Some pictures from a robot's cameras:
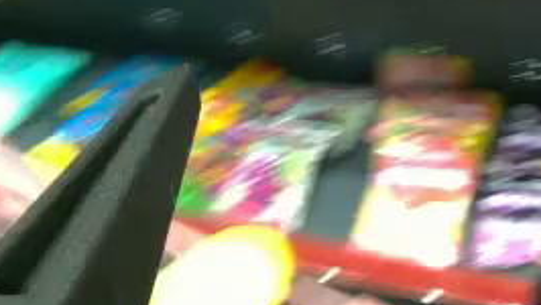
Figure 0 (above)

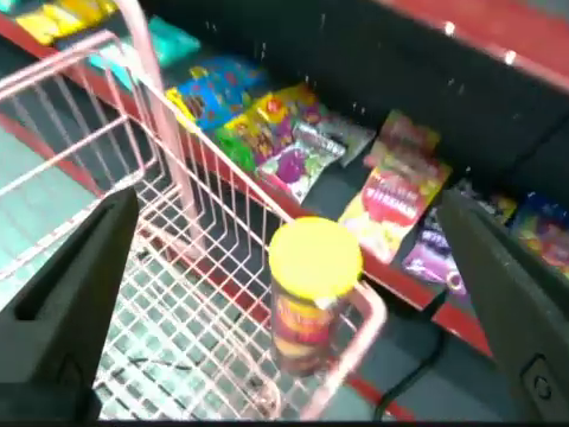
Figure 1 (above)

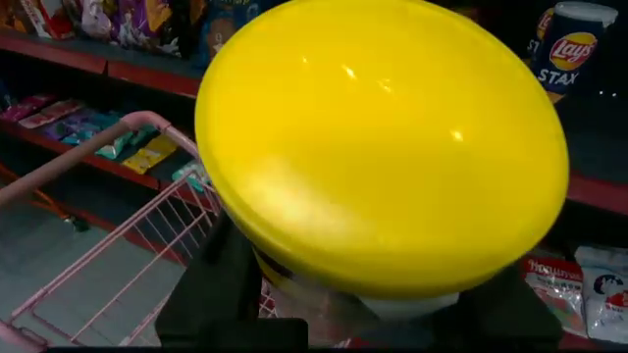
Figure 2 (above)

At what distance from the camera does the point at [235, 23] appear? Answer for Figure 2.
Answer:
About 66.0 centimetres
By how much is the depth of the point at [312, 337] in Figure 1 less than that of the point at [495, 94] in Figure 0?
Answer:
50.1 centimetres
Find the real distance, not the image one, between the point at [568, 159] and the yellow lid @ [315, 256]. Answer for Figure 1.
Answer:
About 61.5 centimetres
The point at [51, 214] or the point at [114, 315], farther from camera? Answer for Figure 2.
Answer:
The point at [51, 214]
